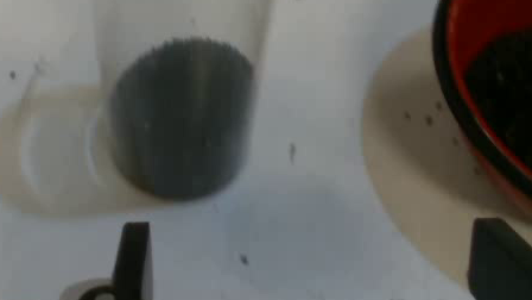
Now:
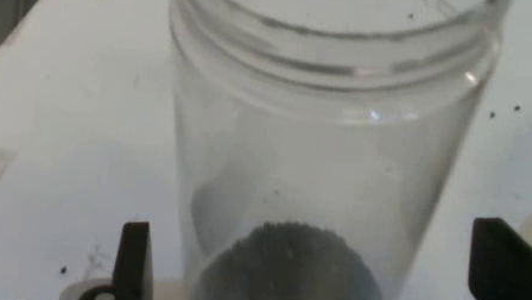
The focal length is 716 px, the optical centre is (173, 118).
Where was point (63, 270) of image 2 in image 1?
[12, 75]
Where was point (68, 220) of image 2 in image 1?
[17, 36]
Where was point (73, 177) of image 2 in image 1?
[22, 1]
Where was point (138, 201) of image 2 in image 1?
[78, 22]
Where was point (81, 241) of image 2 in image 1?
[28, 52]
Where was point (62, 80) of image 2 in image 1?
out of view
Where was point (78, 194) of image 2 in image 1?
[27, 15]
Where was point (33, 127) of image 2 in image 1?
out of view
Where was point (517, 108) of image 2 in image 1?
out of view
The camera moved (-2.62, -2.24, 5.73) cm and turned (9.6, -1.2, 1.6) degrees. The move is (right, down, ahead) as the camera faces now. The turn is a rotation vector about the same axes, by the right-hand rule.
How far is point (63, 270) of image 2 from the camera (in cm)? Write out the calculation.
In image 1: (12, 75)
Lens distortion: small
Corrected for the turn = (12, 75) rotated by (-9.6, 1.2, -1.6) degrees = (28, 200)
Shift in y = 200 - 270 = -70 px
Pixels from centre = 200 - 118 = 82 px
Depth = (focal length * move down - pixels from centre * move ahead) / shift = (716 * (-2.24) - 82 * 5.73) / (-70) = (-1603.84 - 469.86) / (-70) = -2073.7 / (-70) = 29.6 cm
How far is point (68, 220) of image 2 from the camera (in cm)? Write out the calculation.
In image 1: (17, 36)
Lens distortion: small
Corrected for the turn = (17, 36) rotated by (-9.6, 1.2, -1.6) degrees = (33, 161)
Shift in y = 161 - 220 = -59 px
Pixels from centre = 161 - 118 = 43 px
Depth = (focal length * move down - pixels from centre * move ahead) / shift = (716 * (-2.24) - 43 * 5.73) / (-59) = (-1603.84 - 246.39) / (-59) = -1850.23 / (-59) = 31.4 cm
